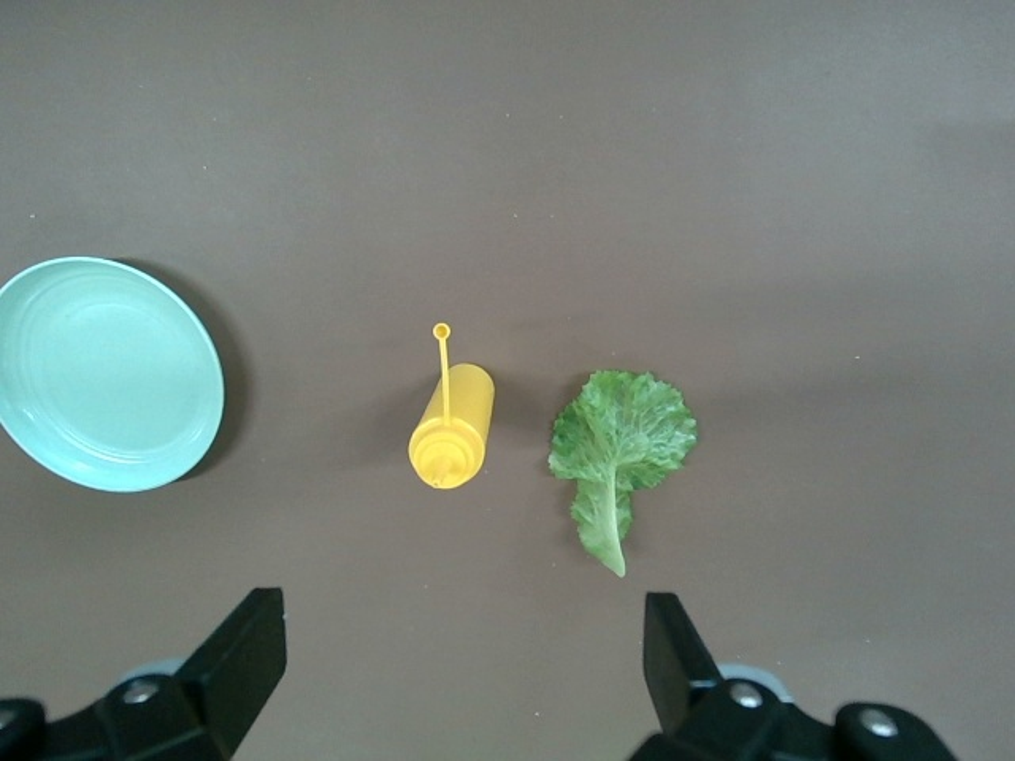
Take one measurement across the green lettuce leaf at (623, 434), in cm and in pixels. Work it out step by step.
Actual size ~ 13.9 cm
Edges: (576, 521), (654, 378)
Size in the image = sqrt((654 - 576)**2 + (521 - 378)**2) = 163 px
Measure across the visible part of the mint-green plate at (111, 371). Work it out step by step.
Actual size ~ 19.6 cm
Edges: (111, 262), (111, 490)
Size in the image = 490 - 262 = 228 px
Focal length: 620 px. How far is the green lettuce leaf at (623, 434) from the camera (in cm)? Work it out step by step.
Distance = focal length * actual size / size in the image = 620 * 13.9 / 163 = 52.9 cm
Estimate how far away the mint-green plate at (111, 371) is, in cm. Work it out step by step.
Distance = focal length * actual size / size in the image = 620 * 19.6 / 228 = 53.3 cm
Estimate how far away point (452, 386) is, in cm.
44.1
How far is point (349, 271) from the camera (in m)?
0.492
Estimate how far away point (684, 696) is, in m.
0.114
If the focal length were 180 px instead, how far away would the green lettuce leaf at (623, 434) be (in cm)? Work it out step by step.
Distance = focal length * actual size / size in the image = 180 * 13.9 / 163 = 15.3 cm
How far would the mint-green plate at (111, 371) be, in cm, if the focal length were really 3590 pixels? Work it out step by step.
Distance = focal length * actual size / size in the image = 3590 * 19.6 / 228 = 308.6 cm
